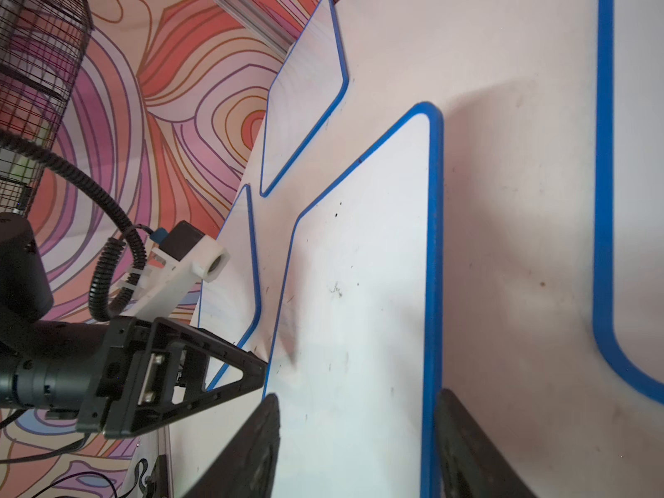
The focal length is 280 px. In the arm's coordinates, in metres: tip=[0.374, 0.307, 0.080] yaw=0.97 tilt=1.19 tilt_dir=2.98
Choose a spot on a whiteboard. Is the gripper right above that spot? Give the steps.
Whiteboard: pixel (354, 370)
Spot straight below the gripper: (460, 414)
Error right in the picture ≈ -0.053 m
Error up in the picture ≈ 0.022 m
Picture right, in the arm's axes = (cos(yaw), sin(yaw)) = (cos(0.97), sin(0.97)) = (0.565, 0.825)
Picture up, in the arm's axes = (-sin(yaw), cos(yaw)) = (-0.825, 0.565)
Move = error right × picture right + error up × picture up = -0.053 × (0.565, 0.825) + 0.022 × (-0.825, 0.565) = (-0.048, -0.031) m
Goal = tip + move = (0.374, 0.307) + (-0.048, -0.031) = (0.326, 0.276) m
Distance to move = √((-0.048)² + (-0.031)²) = 0.057 m
Lined up (within 0.02 m)? 0.057 ≥ 0.02, so no
